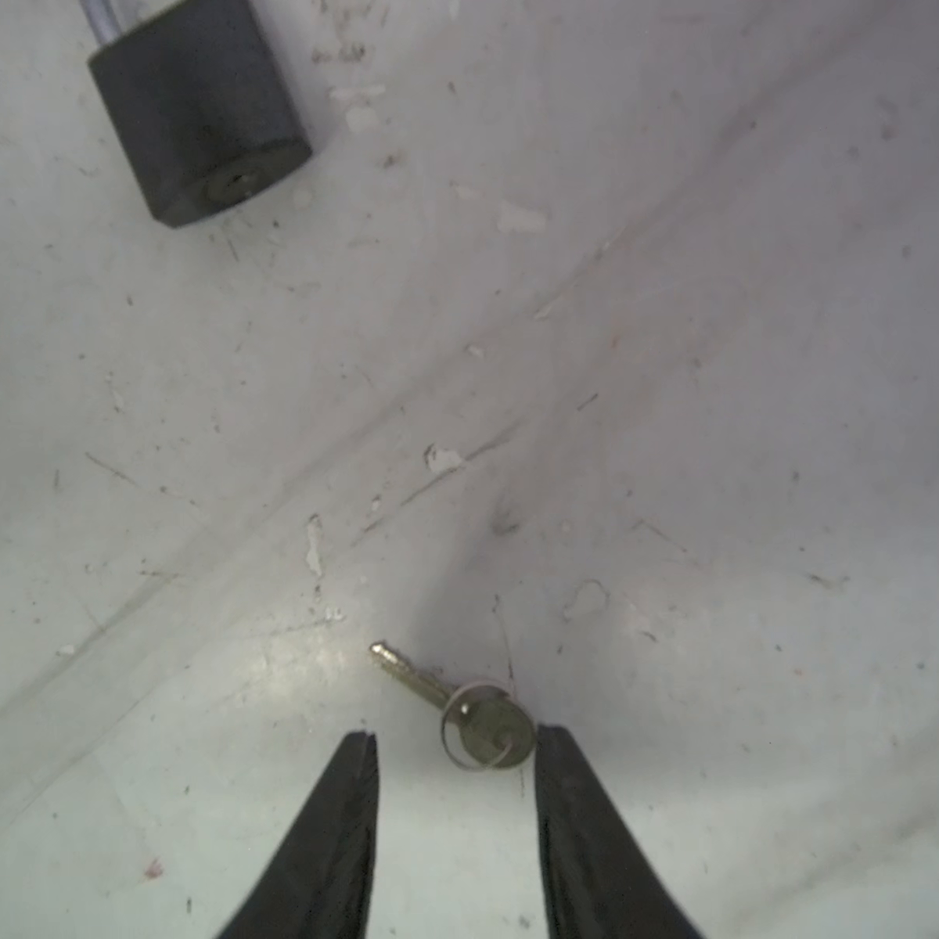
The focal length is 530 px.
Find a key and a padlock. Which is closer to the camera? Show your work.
Key: pixel (443, 696), depth ≈ 11.5 cm
Padlock: pixel (197, 113), depth ≈ 9.3 cm
Comparison: 9.3 < 11.5
Answer: padlock
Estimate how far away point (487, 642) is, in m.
0.113
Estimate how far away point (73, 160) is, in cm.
10.8
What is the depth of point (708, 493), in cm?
10.5
